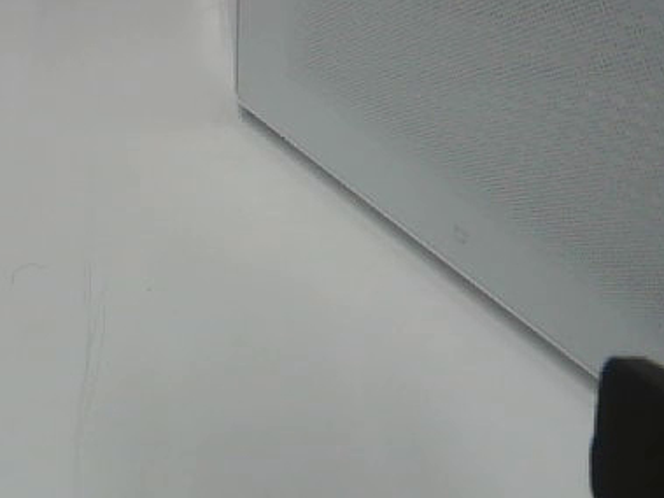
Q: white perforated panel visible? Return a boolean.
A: true
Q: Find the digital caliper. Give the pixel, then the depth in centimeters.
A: no digital caliper in this image
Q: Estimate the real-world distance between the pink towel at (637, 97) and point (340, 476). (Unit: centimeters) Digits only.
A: not in this picture
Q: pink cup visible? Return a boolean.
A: false
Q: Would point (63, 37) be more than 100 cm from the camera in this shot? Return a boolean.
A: false
